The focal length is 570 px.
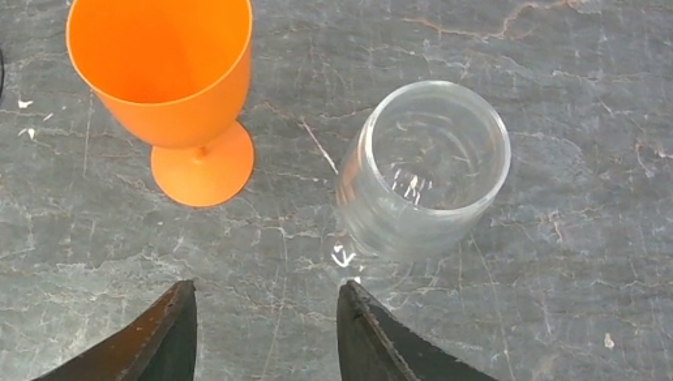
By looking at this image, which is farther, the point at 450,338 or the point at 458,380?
the point at 450,338

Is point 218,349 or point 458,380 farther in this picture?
point 218,349

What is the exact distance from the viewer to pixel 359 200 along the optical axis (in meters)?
0.247

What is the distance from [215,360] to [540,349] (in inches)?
8.57

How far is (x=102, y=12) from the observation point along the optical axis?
26.5 centimetres

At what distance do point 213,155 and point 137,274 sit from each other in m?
0.100

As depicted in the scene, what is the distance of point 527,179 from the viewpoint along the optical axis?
0.428 m

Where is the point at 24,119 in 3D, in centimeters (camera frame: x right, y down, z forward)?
(-23.4, -5.4, 40.1)

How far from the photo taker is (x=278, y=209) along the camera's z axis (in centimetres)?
40.0

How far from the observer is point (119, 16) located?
0.905 ft

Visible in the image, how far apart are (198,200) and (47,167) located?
11.5 centimetres

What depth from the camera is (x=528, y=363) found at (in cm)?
38.5

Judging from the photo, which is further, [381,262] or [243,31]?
[381,262]

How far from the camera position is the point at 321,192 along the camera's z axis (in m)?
0.408

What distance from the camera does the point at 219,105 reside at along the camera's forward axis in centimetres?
26.3

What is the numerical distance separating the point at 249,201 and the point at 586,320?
24.5cm

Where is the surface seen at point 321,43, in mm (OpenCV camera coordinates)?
(-13, -113, 446)

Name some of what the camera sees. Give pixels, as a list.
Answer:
- clear glass [420, 167]
